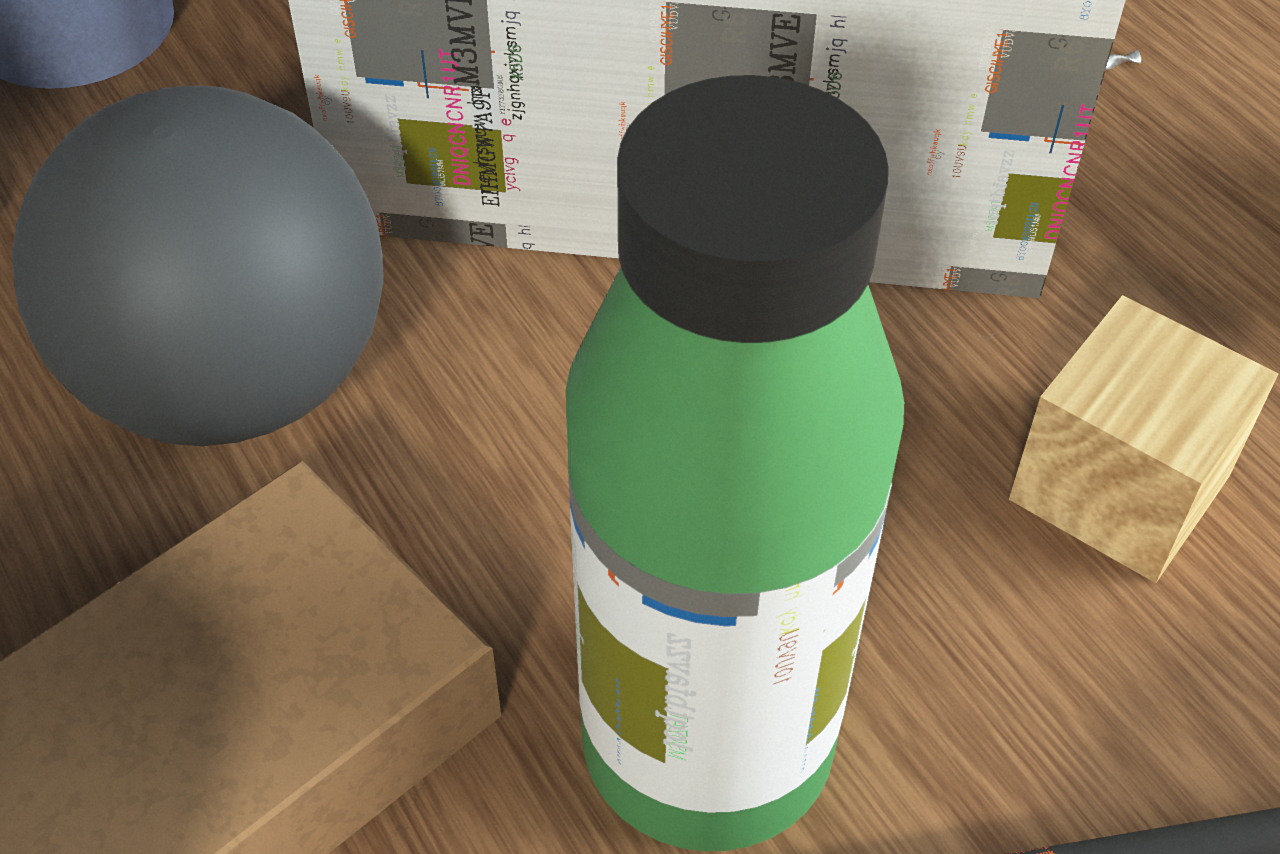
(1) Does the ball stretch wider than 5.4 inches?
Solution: Nope
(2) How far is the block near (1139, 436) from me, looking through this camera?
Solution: 11.3 inches
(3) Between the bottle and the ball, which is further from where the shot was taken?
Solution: The ball
